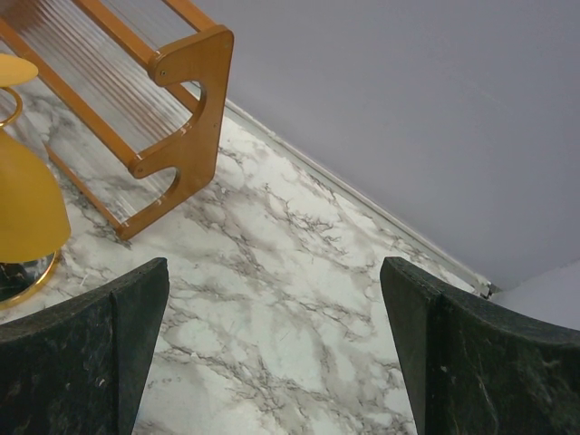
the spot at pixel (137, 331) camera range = 116 mm.
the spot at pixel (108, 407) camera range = 97 mm.
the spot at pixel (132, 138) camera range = 643 mm.
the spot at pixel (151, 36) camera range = 405 mm.
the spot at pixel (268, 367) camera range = 525 mm.
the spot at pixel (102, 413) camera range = 94 mm.
